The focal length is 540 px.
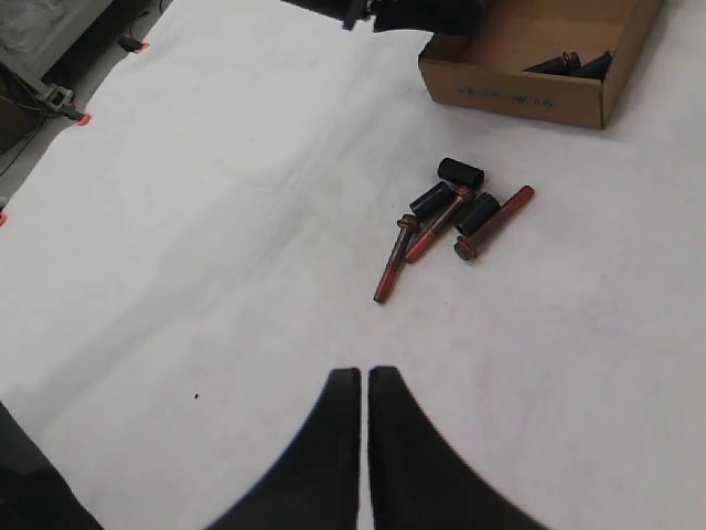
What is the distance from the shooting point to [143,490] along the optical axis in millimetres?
421

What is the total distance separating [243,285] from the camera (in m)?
0.477

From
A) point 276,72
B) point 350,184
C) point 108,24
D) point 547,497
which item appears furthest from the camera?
point 108,24

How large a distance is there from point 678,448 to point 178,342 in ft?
1.243

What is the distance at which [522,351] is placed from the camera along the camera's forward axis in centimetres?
35.7

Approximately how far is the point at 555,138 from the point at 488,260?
111 millimetres

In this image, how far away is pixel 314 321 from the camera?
0.429 m

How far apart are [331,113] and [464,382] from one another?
30.5 centimetres

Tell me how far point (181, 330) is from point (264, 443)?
0.141m

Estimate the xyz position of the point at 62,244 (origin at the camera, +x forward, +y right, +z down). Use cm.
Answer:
(61.5, -33.4, 0.2)

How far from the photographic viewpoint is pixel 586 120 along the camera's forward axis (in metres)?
0.409

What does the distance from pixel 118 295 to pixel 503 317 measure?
37.6 centimetres

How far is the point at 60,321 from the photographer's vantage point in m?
0.556

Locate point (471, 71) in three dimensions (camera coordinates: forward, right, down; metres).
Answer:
(0.432, 0.088, -0.135)

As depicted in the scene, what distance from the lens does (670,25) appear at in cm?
42.9

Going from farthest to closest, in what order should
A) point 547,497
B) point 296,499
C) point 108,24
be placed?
1. point 108,24
2. point 547,497
3. point 296,499

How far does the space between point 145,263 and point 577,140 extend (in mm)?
413

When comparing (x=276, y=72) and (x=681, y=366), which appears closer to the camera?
(x=681, y=366)

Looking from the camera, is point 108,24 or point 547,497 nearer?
point 547,497

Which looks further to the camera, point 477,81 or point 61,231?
point 61,231

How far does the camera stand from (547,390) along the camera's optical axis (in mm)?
340

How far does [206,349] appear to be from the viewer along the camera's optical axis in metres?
0.460

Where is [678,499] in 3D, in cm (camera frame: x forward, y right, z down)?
(29.1, 17.0, 13.6)
